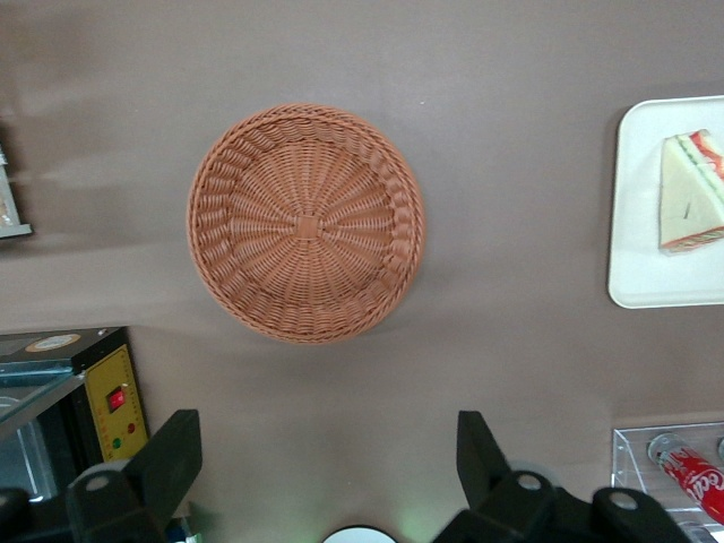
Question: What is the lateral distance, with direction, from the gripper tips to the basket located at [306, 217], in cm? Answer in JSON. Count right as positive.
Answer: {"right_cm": -6.2}

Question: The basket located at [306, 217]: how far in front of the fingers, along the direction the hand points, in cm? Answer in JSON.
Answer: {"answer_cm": 42.5}

